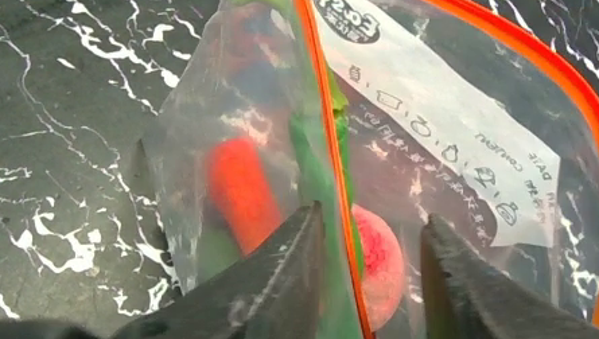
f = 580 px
### Compare point (45, 149) with point (526, 331): which one is closer to the camera?
1) point (45, 149)
2) point (526, 331)
2

### Which would the camera see as farther away: point (578, 57) or point (85, 163)?
1) point (578, 57)
2) point (85, 163)
1

### Could you estimate how far point (35, 102) is from the camera?
1) 35.3 centimeters
2) 60.2 centimeters
1

### Estimate how far from the lens point (35, 84) is.
1) 124.3 centimeters
2) 35.6 centimeters
3) 66.5 centimeters
2

### how far away is point (113, 158) from the camera in this shot
1) 35.8 centimeters
2) 81.4 centimeters
3) 54.0 centimeters
1

